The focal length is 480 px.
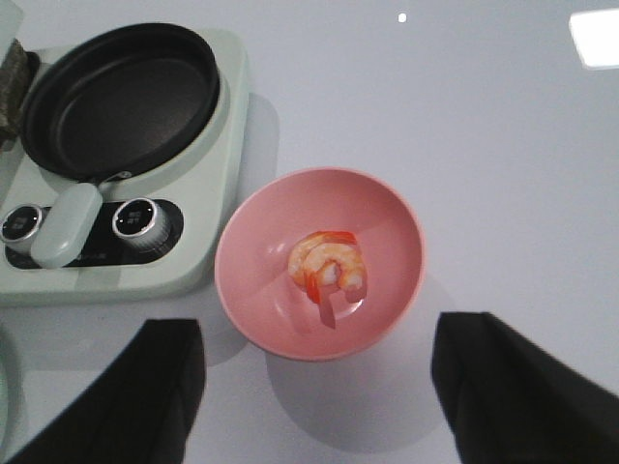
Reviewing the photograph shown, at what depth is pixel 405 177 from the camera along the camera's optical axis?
0.385 metres

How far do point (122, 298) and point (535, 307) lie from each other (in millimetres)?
278

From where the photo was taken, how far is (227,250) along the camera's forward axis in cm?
31.5

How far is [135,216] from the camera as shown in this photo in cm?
31.6

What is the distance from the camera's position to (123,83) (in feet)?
1.383

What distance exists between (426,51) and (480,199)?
0.170 metres

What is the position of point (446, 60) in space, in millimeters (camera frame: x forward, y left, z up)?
(443, -129, 148)

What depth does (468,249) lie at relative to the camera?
34.6 cm

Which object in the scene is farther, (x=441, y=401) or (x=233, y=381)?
(x=233, y=381)

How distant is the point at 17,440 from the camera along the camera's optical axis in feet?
1.083

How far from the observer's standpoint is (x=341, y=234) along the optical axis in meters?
0.348

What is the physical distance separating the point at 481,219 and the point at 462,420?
0.948ft

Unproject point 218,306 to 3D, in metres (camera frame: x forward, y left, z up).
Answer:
(0.358, 0.067, -0.065)

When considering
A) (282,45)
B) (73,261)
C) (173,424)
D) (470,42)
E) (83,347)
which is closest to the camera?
(173,424)

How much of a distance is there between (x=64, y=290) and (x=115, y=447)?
27.9cm

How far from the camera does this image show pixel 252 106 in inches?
17.95

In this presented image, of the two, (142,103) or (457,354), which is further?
(142,103)

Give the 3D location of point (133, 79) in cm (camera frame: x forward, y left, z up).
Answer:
(42.1, 15.2, 12.4)

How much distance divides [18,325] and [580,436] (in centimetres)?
41.5

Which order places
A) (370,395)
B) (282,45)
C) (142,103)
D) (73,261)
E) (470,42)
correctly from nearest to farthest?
(370,395) → (73,261) → (142,103) → (470,42) → (282,45)

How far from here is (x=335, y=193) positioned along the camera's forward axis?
0.337m

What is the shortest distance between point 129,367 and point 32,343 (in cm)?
33.6

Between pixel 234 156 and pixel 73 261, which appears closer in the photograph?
pixel 73 261
